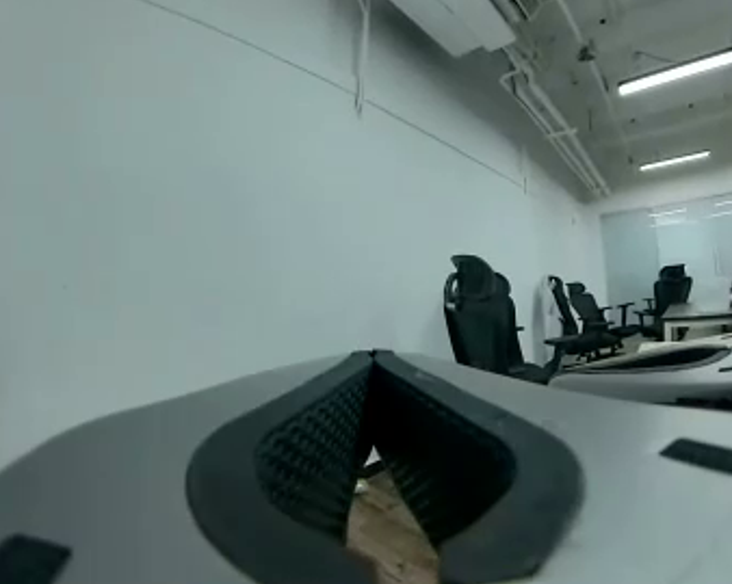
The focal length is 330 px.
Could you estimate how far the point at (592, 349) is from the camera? around 298.2 cm
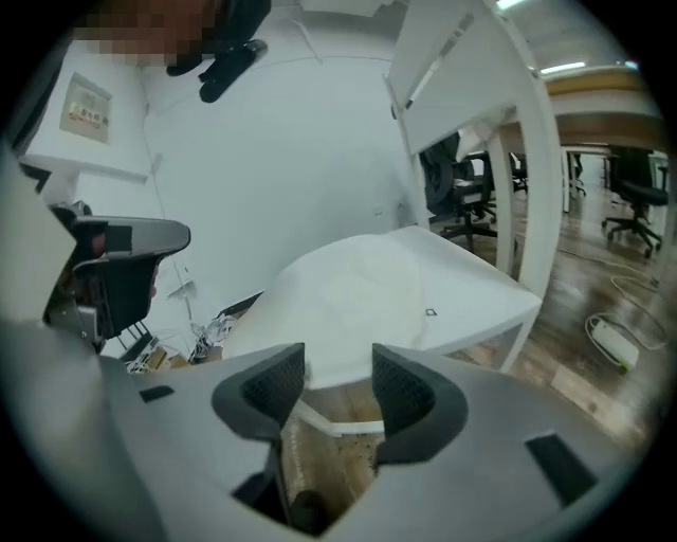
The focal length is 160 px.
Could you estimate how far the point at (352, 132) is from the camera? around 114.7 cm
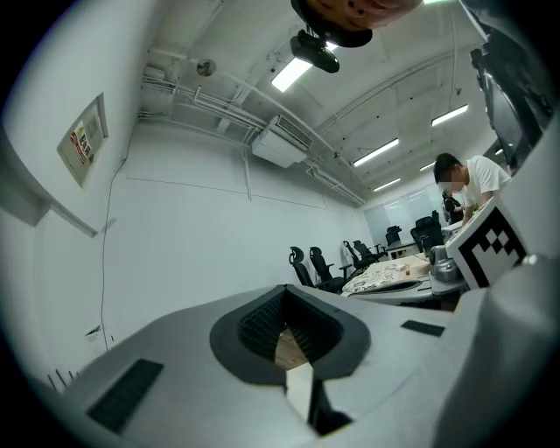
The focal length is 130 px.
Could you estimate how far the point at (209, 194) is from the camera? around 149.4 cm
